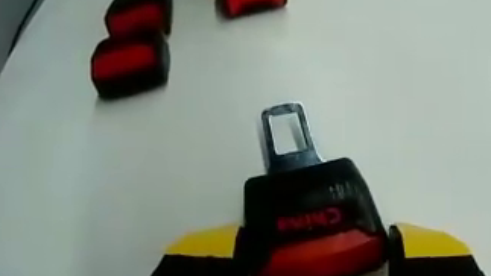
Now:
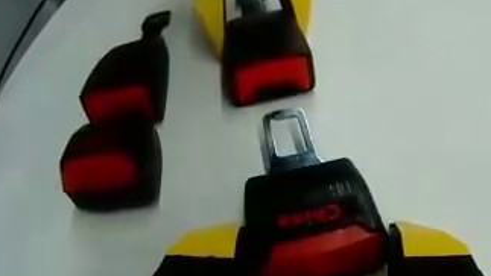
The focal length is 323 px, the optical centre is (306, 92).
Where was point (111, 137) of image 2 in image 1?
[132, 36]
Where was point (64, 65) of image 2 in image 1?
[78, 12]
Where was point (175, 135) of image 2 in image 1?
[179, 43]
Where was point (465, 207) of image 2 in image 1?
[403, 78]
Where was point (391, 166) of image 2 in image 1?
[344, 51]
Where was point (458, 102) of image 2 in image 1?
[403, 14]
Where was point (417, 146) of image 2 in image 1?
[366, 40]
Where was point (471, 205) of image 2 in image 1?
[409, 78]
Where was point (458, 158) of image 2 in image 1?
[399, 48]
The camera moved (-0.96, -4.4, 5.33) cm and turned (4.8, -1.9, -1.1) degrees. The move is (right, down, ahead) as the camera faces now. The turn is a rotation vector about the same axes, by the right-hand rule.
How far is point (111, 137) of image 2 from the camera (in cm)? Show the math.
Same point in image 1: (132, 36)
Lens distortion: too large to triangulate
Depth ≈ 13.3 cm
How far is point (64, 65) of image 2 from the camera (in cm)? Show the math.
Same point in image 1: (78, 12)
Lens distortion: too large to triangulate
Depth ≈ 24.4 cm
